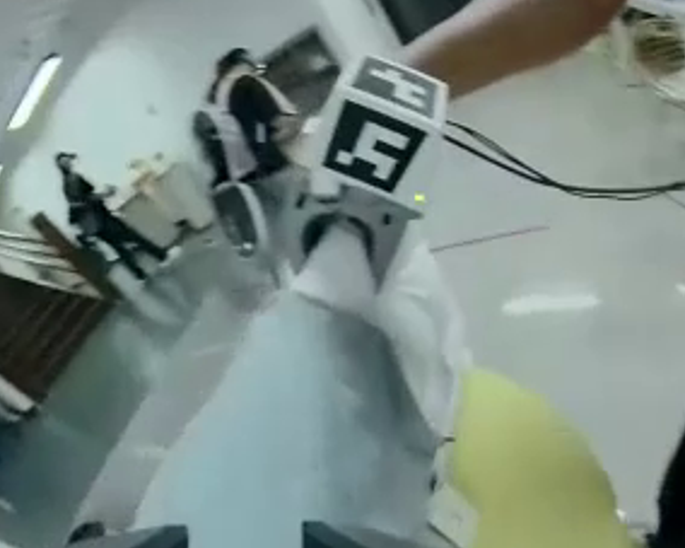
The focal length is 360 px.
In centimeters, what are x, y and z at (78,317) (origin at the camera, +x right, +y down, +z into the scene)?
(-288.0, 38.3, 332.5)

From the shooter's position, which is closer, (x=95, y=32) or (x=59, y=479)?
(x=59, y=479)

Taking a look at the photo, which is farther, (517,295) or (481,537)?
(517,295)

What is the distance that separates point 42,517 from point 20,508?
0.410m

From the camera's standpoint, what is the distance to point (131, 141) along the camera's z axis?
11.808 feet

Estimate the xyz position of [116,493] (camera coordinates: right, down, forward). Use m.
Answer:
(-1.144, 1.135, 1.426)

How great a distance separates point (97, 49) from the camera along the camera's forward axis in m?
2.948

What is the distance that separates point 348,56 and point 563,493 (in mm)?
3127

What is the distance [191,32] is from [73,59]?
1.471 meters

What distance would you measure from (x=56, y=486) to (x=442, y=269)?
255.6 cm

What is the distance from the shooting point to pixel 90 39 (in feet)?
9.448

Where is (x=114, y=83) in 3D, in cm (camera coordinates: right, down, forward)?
(-218.1, -208.8, 318.3)

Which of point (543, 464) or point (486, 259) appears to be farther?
point (486, 259)

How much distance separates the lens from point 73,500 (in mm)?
1304

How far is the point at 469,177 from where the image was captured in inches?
103.81

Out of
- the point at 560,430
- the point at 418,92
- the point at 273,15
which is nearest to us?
the point at 418,92

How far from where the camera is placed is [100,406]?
1.937 meters

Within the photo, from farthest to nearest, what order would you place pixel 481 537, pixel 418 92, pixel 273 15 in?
pixel 273 15, pixel 481 537, pixel 418 92

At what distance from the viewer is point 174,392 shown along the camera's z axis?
193.3 centimetres

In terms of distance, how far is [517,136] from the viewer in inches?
109.94

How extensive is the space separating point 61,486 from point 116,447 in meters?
0.503

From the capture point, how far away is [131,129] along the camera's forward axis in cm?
349.9

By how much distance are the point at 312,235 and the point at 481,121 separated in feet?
11.421
